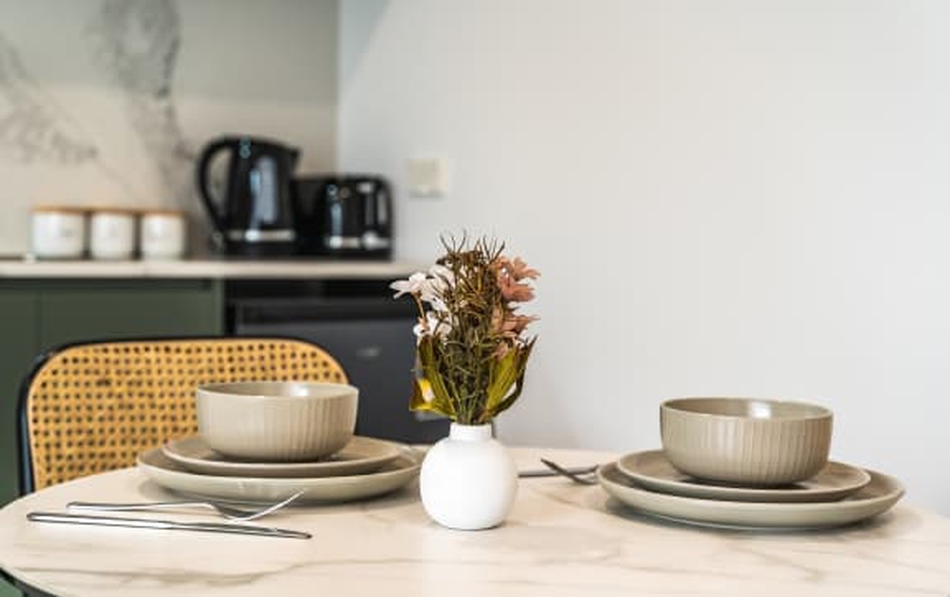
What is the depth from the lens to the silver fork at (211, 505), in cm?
104.8
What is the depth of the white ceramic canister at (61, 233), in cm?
285.7
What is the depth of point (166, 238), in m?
3.014
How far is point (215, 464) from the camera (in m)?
1.117
